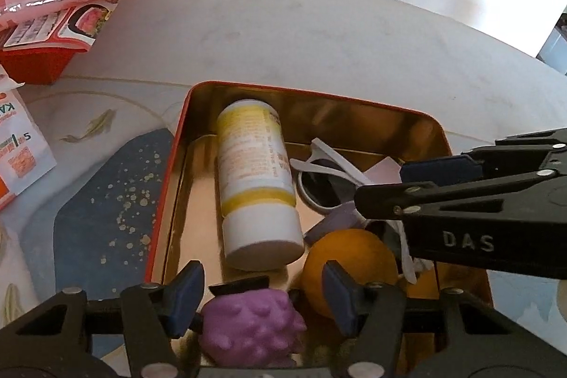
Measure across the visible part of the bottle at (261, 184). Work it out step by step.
True span: about 4.3 cm
Endpoints: (218, 190), (292, 181)
Span in pixels = sqrt((292 - 218)^2 + (190 - 181)^2) = 75 px
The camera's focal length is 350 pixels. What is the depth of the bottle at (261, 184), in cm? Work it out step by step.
Distance from the camera = focal length * true span / span in pixels = 350 * 4.3 / 75 = 20.1 cm
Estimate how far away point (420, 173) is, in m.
0.194
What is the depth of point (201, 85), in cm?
22.2
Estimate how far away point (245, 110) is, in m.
0.228
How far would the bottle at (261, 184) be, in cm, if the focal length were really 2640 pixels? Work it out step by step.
Distance from the camera = focal length * true span / span in pixels = 2640 * 4.3 / 75 = 151.4 cm
